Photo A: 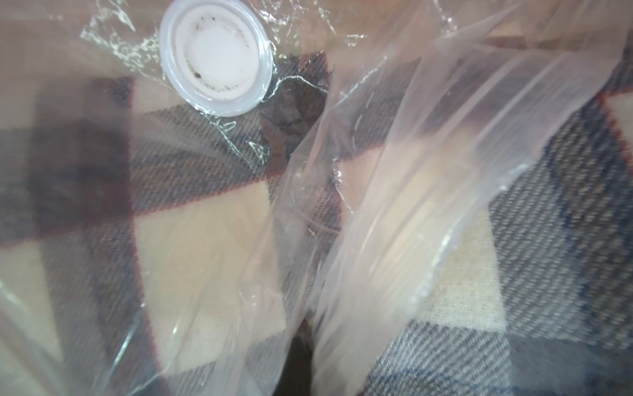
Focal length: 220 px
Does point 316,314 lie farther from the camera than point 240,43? no
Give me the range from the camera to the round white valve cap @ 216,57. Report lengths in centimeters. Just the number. 13.1
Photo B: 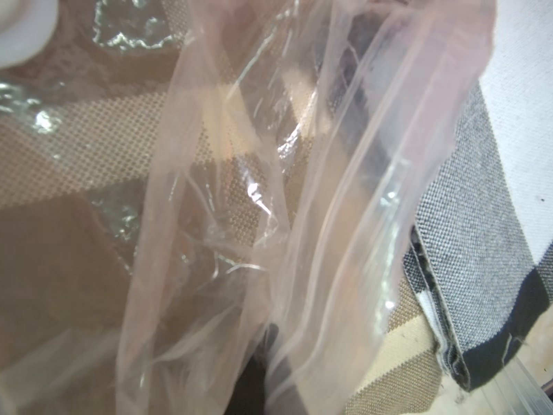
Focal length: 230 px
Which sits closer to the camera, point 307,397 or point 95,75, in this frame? point 95,75
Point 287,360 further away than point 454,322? no
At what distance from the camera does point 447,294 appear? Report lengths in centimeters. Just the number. 15.4
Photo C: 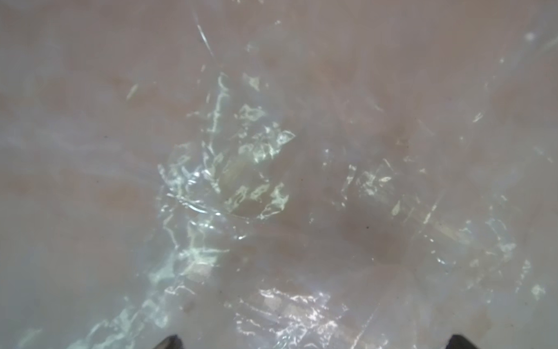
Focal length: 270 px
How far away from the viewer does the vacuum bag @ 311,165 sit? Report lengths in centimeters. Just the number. 10.9
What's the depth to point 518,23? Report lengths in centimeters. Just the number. 9.4
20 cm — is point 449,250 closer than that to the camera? yes
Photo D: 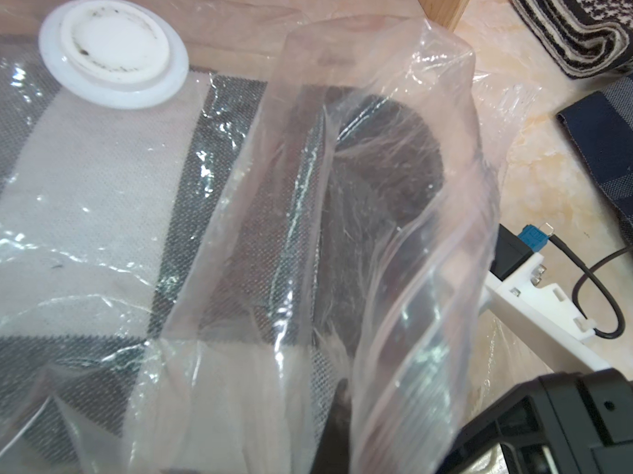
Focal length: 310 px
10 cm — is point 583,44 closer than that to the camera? no
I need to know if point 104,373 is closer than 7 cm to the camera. no
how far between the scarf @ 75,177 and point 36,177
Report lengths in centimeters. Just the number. 1.3
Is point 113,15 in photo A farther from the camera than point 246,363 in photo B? yes
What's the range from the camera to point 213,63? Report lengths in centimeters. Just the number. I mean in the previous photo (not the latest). 10.8
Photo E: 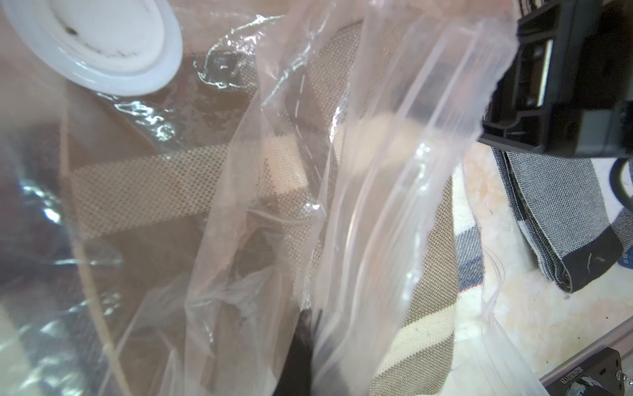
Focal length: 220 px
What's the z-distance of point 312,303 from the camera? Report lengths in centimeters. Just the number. 9.7
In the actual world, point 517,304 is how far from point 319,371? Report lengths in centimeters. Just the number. 34.8
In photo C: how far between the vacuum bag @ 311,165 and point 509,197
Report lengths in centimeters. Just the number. 8.3
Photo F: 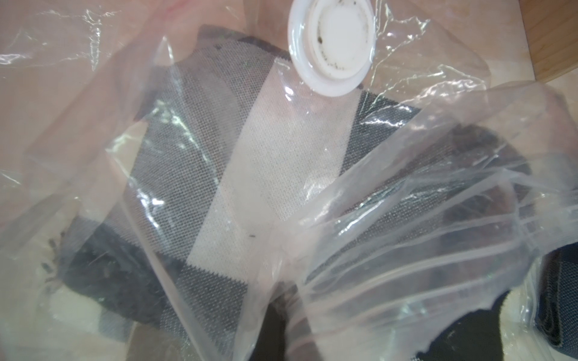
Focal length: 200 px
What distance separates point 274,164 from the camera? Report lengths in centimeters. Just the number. 11.7
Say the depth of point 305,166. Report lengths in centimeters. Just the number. 11.9
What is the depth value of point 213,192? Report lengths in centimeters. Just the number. 11.4
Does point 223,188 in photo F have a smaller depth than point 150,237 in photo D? yes
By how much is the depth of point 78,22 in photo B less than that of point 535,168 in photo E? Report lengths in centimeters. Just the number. 17.7
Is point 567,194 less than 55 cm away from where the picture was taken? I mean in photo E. yes
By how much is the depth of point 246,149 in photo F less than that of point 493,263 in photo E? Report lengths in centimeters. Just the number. 15.5
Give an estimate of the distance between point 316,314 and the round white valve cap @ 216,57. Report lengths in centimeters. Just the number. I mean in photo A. 14.2
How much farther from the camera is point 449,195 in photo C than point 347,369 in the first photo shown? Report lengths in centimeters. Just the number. 2.1
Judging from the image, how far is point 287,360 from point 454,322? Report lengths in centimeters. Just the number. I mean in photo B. 14.7
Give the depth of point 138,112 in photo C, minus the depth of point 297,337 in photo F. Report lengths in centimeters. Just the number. 5.0
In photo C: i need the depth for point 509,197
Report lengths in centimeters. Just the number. 10.1
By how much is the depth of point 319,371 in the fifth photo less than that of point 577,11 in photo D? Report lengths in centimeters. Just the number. 27.2
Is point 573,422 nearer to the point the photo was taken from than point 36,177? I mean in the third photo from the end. yes
